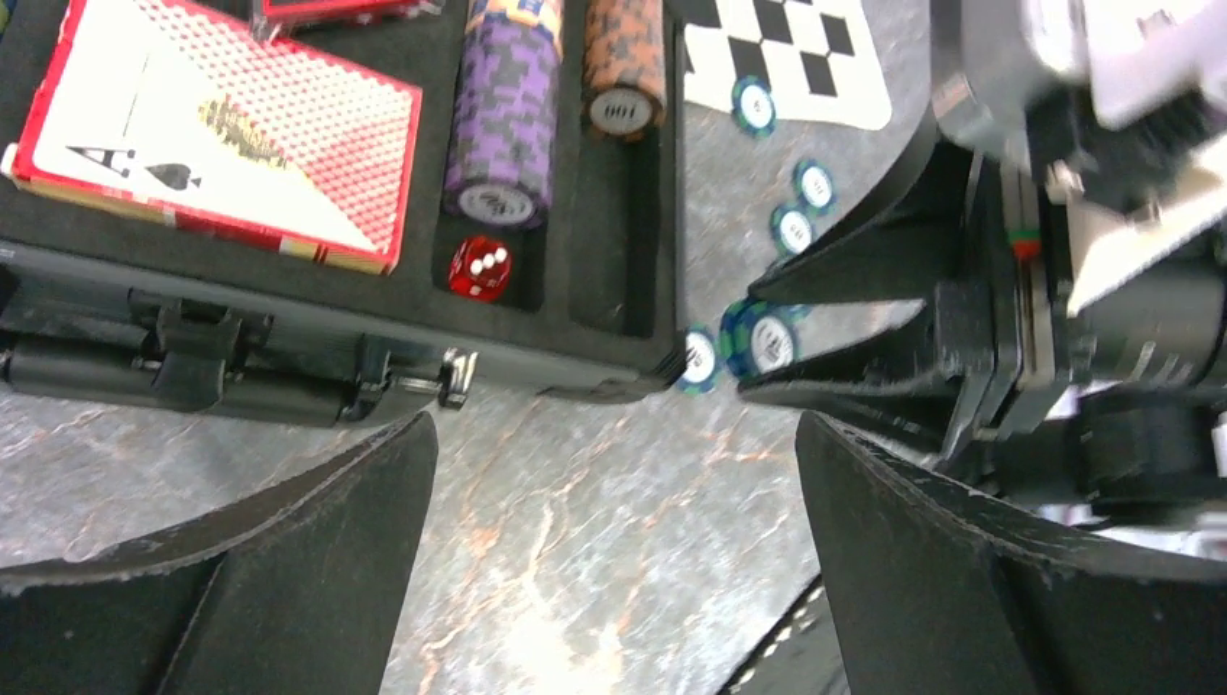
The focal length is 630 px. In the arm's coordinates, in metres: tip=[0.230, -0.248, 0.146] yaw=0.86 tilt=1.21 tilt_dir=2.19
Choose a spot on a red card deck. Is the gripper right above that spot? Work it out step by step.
Red card deck: at (227, 136)
Going straight down, the gripper lands at: (444, 467)
Gap right in the image ~ -0.090 m
Gap up in the image ~ 0.083 m
Image right, in the arm's axes = (cos(yaw), sin(yaw)) = (cos(0.86), sin(0.86)) = (0.652, 0.758)
Image up, in the arm's axes = (-sin(yaw), cos(yaw)) = (-0.758, 0.652)
Move = gap right * image right + gap up * image up = -0.090 * (0.652, 0.758) + 0.083 * (-0.758, 0.652) = (-0.122, -0.014) m
Goal = tip + move = (0.230, -0.248) + (-0.122, -0.014) = (0.108, -0.262) m
Length of the move = sqrt((-0.122)**2 + (-0.014)**2) = 0.123 m
Lined up (within 0.02 m)? 0.123 >= 0.02, so no
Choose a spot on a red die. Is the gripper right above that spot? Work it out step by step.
Red die: at (479, 275)
Going straight down, the gripper lands at: (444, 467)
Gap right in the image ~ -0.010 m (measured in the arm's xy plane; from this camera angle, the point appears right of the landing spot)
Gap up in the image ~ 0.062 m
Image right, in the arm's axes = (cos(yaw), sin(yaw)) = (cos(0.86), sin(0.86)) = (0.652, 0.758)
Image up, in the arm's axes = (-sin(yaw), cos(yaw)) = (-0.758, 0.652)
Move = gap right * image right + gap up * image up = -0.010 * (0.652, 0.758) + 0.062 * (-0.758, 0.652) = (-0.054, 0.033) m
Goal = tip + move = (0.230, -0.248) + (-0.054, 0.033) = (0.176, -0.215) m
Length of the move = sqrt((-0.054)**2 + 0.033**2) = 0.063 m
Lined up (within 0.02 m)? 0.063 >= 0.02, so no
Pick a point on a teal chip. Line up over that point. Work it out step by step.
Teal chip: at (751, 94)
Going straight down, the gripper lands at: (444, 467)
Gap right in the image ~ 0.182 m
Gap up in the image ~ 0.245 m
Image right, in the arm's axes = (cos(yaw), sin(yaw)) = (cos(0.86), sin(0.86)) = (0.652, 0.758)
Image up, in the arm's axes = (-sin(yaw), cos(yaw)) = (-0.758, 0.652)
Move = gap right * image right + gap up * image up = 0.182 * (0.652, 0.758) + 0.245 * (-0.758, 0.652) = (-0.067, 0.298) m
Goal = tip + move = (0.230, -0.248) + (-0.067, 0.298) = (0.163, 0.050) m
Length of the move = sqrt((-0.067)**2 + 0.298**2) = 0.305 m
Lined up before moving (within 0.02 m)? 0.305 >= 0.02, so no
